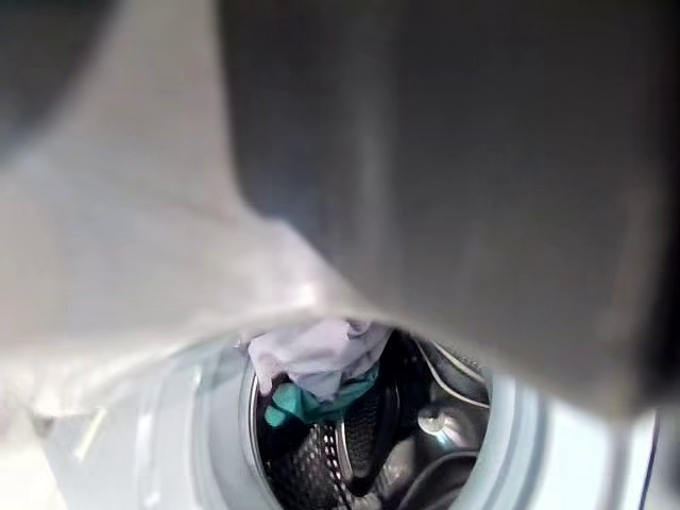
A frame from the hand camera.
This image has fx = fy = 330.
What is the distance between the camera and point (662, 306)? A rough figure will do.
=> around 9 centimeters
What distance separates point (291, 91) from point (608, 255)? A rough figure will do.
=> around 9 centimeters
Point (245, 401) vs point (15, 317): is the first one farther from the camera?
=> yes
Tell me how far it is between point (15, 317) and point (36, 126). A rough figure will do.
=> around 7 centimeters
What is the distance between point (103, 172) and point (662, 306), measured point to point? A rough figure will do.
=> around 17 centimeters
